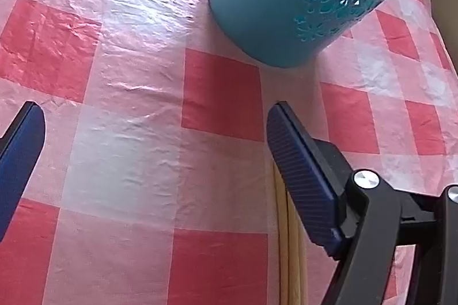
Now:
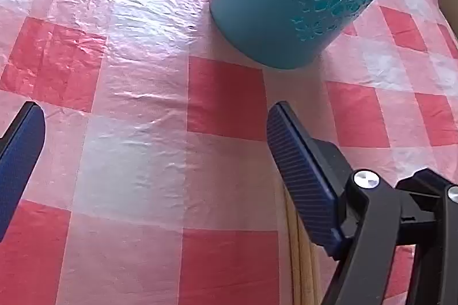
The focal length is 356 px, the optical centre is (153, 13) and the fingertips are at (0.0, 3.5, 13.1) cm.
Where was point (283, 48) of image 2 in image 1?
[282, 46]
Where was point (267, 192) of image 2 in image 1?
[259, 193]
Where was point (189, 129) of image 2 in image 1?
[184, 125]
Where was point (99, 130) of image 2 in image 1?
[91, 122]
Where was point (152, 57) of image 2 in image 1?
[148, 47]
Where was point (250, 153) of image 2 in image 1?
[244, 153]
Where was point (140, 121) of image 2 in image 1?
[133, 114]
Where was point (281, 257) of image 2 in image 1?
[270, 261]
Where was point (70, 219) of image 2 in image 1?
[58, 216]
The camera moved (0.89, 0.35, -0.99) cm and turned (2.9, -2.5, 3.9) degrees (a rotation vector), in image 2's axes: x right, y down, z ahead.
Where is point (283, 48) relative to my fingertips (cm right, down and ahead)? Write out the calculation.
Same point in image 1: (282, 46)
Lens distortion: small
With the camera's turn undone = (282, 46) rotated by (-2.9, 2.5, -3.9) degrees = (303, 55)
Shift in x = 303 - 283 = 20 px
Pixels from centre = 303 - 153 = 150 px
Depth = (focal length * move right - pixels from centre * move ahead) / shift = (356 * 0.89 - 150 * (-0.99)) / 20 = (316.84 - (-148.5)) / 20 = 465.34 / 20 = 23.3 cm
Right of the camera ≈ 8.9 cm
Down from the camera ≈ 2.4 cm
From the fingertips = (right, down, depth) - fingertips = (8.9, 2.4, 23.3) - (0.0, 3.5, 13.1) = (8.9, -1.1, 10.2) cm
Is that point where the fingertips would close? no
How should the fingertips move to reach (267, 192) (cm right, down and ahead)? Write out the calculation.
Same point in image 1: (259, 193)
Lens distortion: large, but it has little effect on this depth
With the camera's turn undone = (259, 193) rotated by (-2.9, 2.5, -3.9) degrees = (293, 211)
Shift in x = 293 - 267 = 26 px
Pixels from centre = 293 - 153 = 140 px
Depth = (focal length * move right - pixels from centre * move ahead) / shift = (356 * 0.89 - 140 * (-0.99)) / 26 = (316.84 - (-138.6)) / 26 = 455.44 / 26 = 17.5 cm
Right of the camera ≈ 6.5 cm
Down from the camera ≈ 10.1 cm
From the fingertips = (right, down, depth) - fingertips = (6.5, 10.1, 17.5) - (0.0, 3.5, 13.1) = (6.5, 6.6, 4.4) cm
Is that point where the fingertips would close? no
